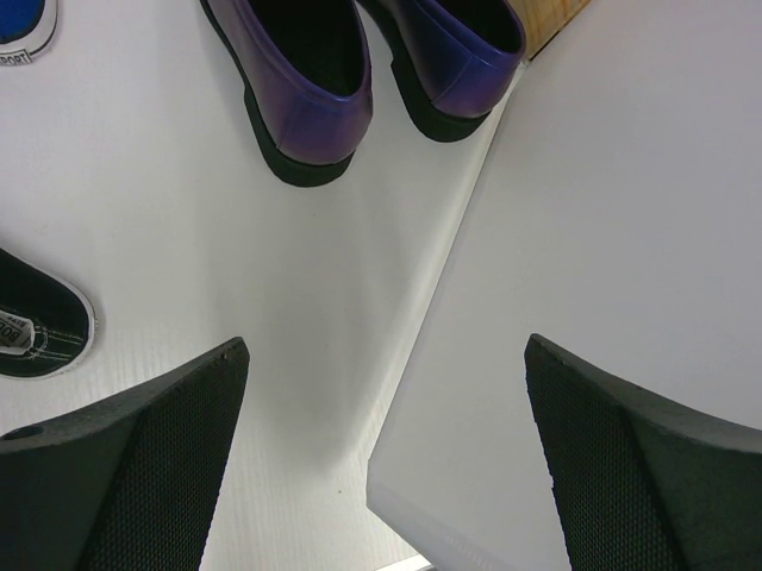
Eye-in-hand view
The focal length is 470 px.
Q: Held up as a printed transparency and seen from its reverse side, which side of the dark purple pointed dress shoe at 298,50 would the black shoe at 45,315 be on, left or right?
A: Right.
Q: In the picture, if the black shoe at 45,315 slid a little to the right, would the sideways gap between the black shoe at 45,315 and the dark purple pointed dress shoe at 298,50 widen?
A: No.
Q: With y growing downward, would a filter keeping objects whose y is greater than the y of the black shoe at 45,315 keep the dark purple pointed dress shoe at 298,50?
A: No.
